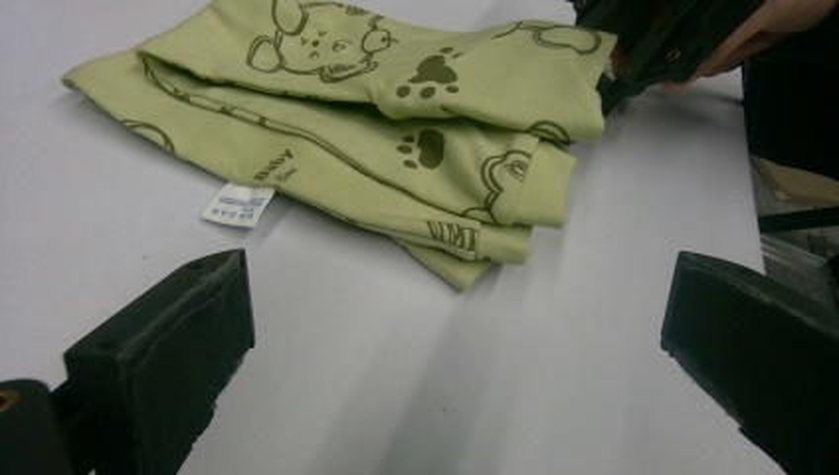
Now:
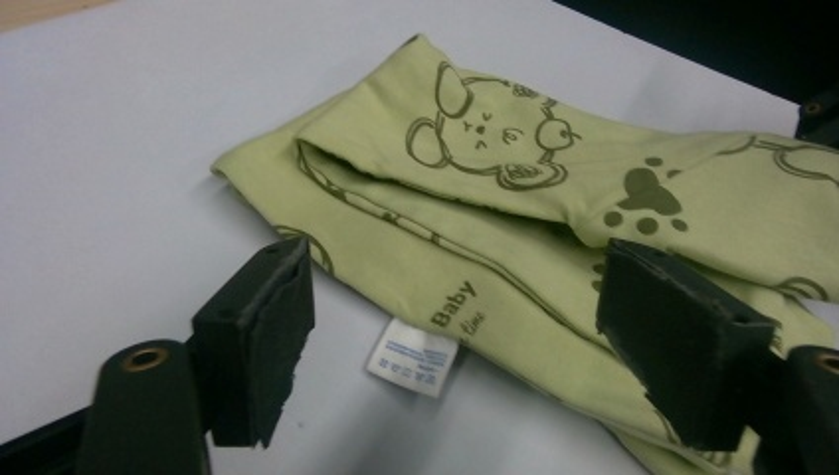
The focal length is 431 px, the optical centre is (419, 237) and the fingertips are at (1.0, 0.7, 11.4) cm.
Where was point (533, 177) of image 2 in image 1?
[347, 70]
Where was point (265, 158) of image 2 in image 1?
[116, 72]
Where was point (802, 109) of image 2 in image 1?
[575, 5]
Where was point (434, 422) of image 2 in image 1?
[258, 248]
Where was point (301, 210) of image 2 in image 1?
[148, 109]
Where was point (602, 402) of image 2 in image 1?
[385, 219]
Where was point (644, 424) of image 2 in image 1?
[413, 228]
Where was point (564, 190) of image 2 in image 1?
[370, 77]
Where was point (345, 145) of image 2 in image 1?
[185, 56]
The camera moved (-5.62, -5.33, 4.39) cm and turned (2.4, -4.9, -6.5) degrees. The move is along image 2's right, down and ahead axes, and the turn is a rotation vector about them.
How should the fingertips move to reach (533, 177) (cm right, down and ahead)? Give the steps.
In image 1: (347, 70)
Lens distortion: small
Without the rotation = (347, 70) rotated by (-2.4, 4.9, 6.5) degrees = (403, 87)
Parallax in x = 403 − 533 = -130 px
Pixels from centre = 403 − 419 = -16 px
Depth = (focal length × move right − pixels from centre × move ahead) ÷ parallax = (431 × (-5.62) − (-16) × 4.39) ÷ (-130) = (-2422.22 − (-70.24)) ÷ (-130) = -2351.98 ÷ (-130) = 18.1 cm
Right of the camera = (x − centre x) × depth ÷ focal length = (533 − 419) × 18.1 ÷ 431 = 4.8 cm
Down from the camera = (y − centre y) × depth ÷ focal length = (177 − 237) × 18.1 ÷ 431 = -2.5 cm
From the fingertips = (right, down, depth) − fingertips = (4.8, -2.5, 18.1) − (1.0, 0.7, 11.4) = (3.8, -3.2, 6.7) cm
Between the fingers? no
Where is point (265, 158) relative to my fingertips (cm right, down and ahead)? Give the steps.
In image 1: (116, 72)
Lens distortion: small
Without the rotation = (116, 72) rotated by (-2.4, 4.9, 6.5) degrees = (190, 71)
Parallax in y = 71 − 158 = -87 px
Pixels from centre = 71 − 237 = -166 px
Depth = (focal length × move down − pixels from centre × move ahead) ÷ parallax = (431 × (-5.33) − (-166) × 4.39) ÷ (-87) = (-2297.23 − (-728.74)) ÷ (-87) = -1568.49 ÷ (-87) = 18.0 cm
Right of the camera = (x − centre x) × depth ÷ focal length = (265 − 419) × 18.0 ÷ 431 = -6.4 cm
Down from the camera = (y − centre y) × depth ÷ focal length = (158 − 237) × 18.0 ÷ 431 = -3.3 cm
From the fingertips = (right, down, depth) − fingertips = (-6.4, -3.3, 18.0) − (1.0, 0.7, 11.4) = (-7.4, -4.0, 6.6) cm
Between the fingers? no
